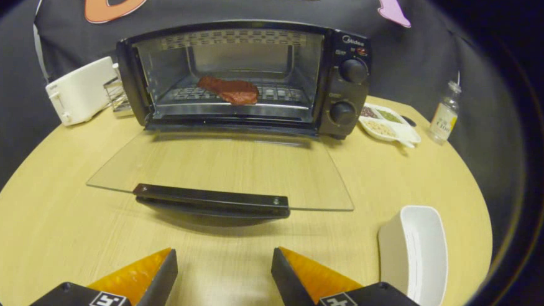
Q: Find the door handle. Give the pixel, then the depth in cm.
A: (212, 199), 15 cm
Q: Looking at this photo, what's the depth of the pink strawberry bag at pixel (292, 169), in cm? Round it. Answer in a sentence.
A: I don't see a pink strawberry bag.
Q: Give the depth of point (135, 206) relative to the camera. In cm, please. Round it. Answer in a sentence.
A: It's roughly 18 cm from the lens.
